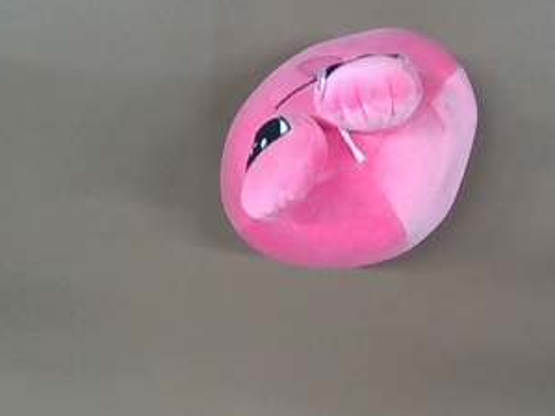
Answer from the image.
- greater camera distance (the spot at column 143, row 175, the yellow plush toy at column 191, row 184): yellow plush toy not visible
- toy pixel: column 348, row 153
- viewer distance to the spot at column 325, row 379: 61.4 centimetres
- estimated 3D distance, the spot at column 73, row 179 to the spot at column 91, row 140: 3.6 centimetres
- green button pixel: not found
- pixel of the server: no server visible
